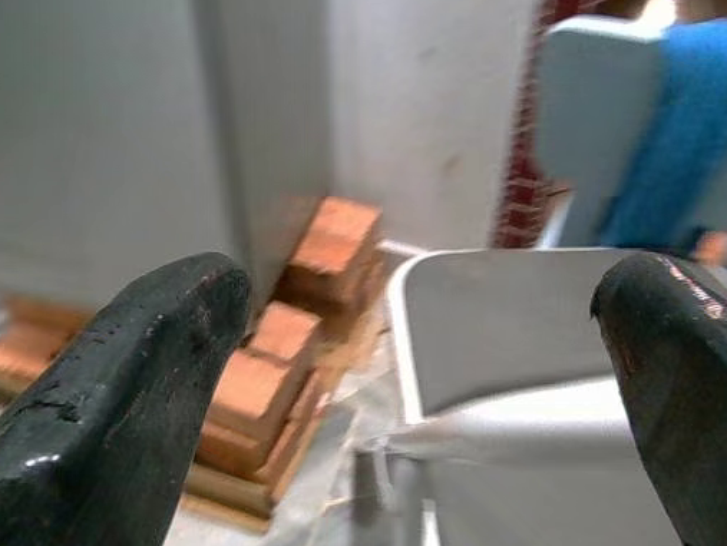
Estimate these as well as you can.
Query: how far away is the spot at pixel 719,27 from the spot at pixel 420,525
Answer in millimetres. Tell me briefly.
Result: ~470 millimeters
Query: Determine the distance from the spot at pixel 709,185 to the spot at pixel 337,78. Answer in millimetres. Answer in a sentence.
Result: It's about 575 millimeters.
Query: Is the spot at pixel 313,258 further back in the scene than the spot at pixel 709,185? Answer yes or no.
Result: yes
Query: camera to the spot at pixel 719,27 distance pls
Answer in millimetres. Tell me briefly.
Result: Depth: 483 millimeters.
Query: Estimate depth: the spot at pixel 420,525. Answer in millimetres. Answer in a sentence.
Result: The depth is 363 millimeters.
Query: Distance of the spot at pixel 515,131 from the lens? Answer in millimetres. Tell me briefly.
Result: Roughly 868 millimeters from the viewpoint.
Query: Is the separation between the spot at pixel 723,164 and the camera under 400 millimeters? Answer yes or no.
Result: no
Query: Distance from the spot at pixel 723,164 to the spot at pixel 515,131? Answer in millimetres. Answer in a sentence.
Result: They're about 387 millimeters apart.
